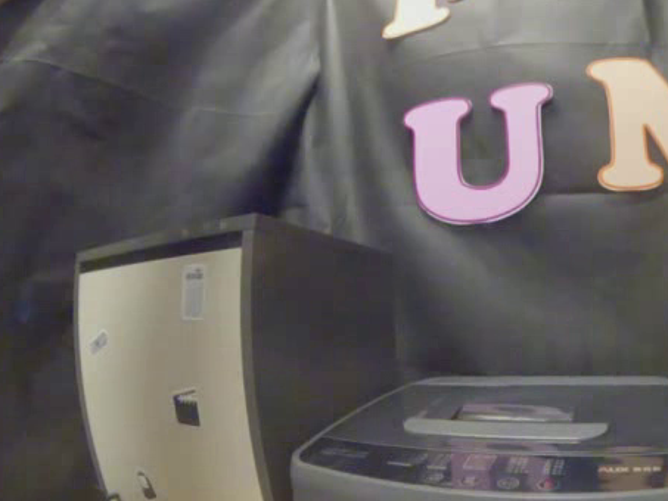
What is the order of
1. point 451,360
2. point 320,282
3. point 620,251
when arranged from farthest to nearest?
point 451,360, point 620,251, point 320,282

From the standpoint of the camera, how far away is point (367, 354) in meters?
0.616

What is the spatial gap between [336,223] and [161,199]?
0.360 meters

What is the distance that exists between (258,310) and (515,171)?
1.744 ft

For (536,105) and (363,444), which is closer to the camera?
(363,444)

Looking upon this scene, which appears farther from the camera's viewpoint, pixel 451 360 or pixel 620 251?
pixel 451 360

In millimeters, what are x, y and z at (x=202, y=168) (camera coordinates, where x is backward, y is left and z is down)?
(-945, 279, -189)

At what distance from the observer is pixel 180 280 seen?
0.453 metres

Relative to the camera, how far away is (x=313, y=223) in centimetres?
101.0

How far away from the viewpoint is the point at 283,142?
106.1 cm

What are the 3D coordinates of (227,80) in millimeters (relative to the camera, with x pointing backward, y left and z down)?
(-975, 268, -411)

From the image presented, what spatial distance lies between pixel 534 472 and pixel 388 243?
61.5 cm

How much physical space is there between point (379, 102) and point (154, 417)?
76.8 cm

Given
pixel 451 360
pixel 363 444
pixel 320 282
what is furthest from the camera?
pixel 451 360

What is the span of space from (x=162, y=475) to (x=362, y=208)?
2.123ft

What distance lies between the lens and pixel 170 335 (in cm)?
45.0

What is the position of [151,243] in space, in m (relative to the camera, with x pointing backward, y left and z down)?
(-0.477, 0.195, -0.016)

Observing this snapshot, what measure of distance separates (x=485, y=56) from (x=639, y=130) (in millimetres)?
343

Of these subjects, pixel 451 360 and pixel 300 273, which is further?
pixel 451 360

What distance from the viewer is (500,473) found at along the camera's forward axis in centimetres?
32.4

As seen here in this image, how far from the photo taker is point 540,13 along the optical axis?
0.804 m

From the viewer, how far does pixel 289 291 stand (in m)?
0.478

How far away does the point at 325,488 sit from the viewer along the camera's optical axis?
0.373 metres
